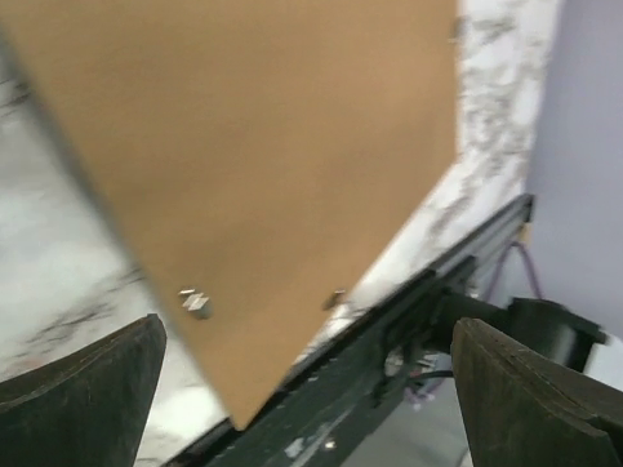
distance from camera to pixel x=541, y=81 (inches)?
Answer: ~24.2 inches.
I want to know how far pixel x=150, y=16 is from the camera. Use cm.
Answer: ~19.0 centimetres.
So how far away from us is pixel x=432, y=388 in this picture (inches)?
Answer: ~22.2 inches.
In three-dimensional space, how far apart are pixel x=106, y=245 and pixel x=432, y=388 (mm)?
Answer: ~460 millimetres.
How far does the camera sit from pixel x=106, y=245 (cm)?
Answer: ~19.8 centimetres.
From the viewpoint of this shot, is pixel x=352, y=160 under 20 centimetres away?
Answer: No.
